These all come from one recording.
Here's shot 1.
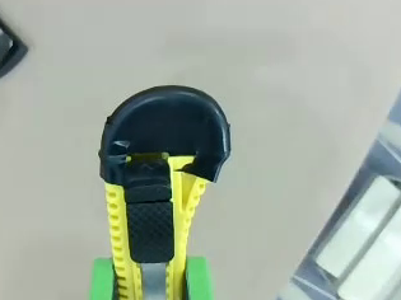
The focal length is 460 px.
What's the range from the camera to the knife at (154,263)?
0.133 meters

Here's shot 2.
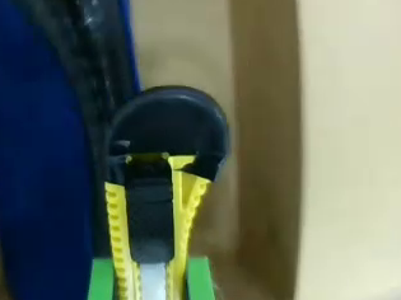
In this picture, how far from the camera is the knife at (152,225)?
0.126 meters

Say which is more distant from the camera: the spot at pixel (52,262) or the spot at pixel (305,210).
the spot at pixel (305,210)

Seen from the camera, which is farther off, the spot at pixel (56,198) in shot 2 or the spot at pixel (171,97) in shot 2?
the spot at pixel (56,198) in shot 2

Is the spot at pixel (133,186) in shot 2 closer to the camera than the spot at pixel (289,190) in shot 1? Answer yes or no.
yes

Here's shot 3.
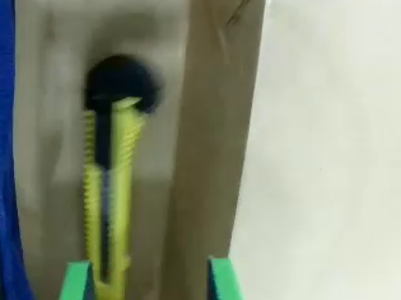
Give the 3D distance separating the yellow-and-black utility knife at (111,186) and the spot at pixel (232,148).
0.070 meters

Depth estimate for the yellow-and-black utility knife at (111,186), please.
0.220 meters

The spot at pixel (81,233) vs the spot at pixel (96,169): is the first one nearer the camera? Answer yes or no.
no

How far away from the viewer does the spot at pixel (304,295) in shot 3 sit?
0.202 meters

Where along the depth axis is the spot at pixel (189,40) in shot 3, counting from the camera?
0.233 meters

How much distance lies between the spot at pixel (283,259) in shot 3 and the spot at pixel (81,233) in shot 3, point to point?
0.120 meters

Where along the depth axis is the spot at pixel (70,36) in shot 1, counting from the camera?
0.283 meters

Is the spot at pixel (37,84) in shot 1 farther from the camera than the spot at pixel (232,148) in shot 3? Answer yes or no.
yes

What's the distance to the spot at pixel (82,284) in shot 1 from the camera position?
0.331 meters

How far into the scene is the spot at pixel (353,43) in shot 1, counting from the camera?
0.328 meters

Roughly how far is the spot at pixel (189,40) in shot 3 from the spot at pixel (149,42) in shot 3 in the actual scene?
0.020 meters

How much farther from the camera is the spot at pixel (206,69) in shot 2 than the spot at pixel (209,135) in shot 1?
0.165 meters

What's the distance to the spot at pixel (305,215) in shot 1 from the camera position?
0.357 meters

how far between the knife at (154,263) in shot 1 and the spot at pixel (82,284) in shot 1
0.222 meters

